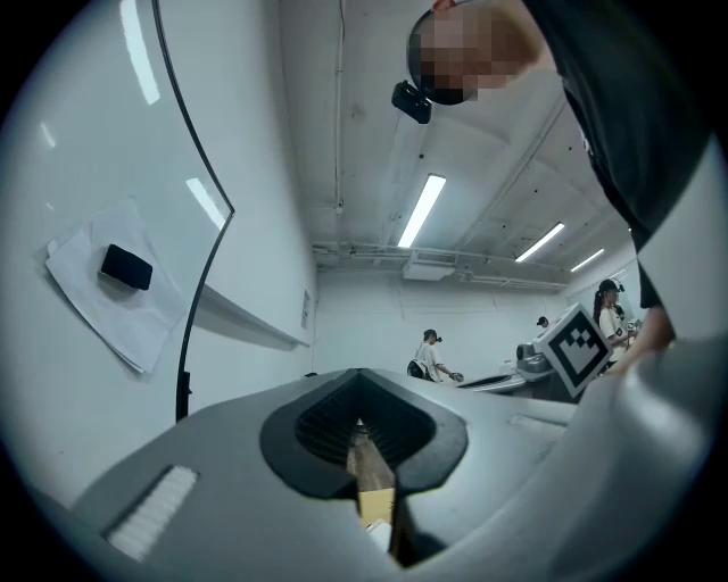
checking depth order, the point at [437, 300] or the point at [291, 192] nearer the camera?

The point at [291, 192].

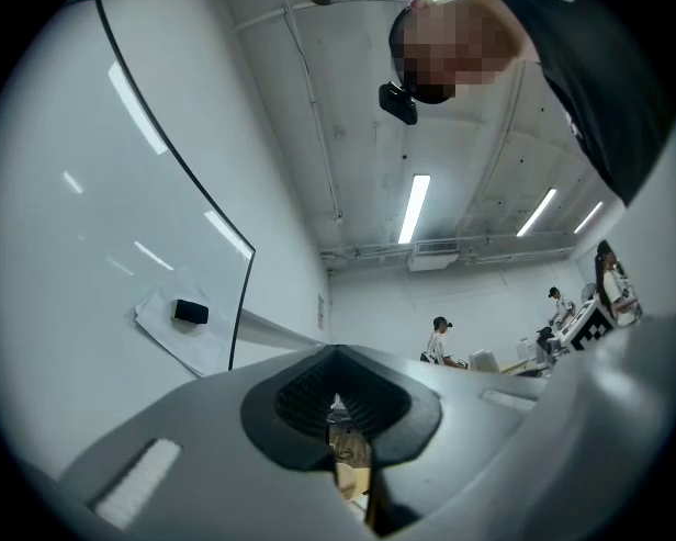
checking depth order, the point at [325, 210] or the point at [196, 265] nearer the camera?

The point at [196, 265].

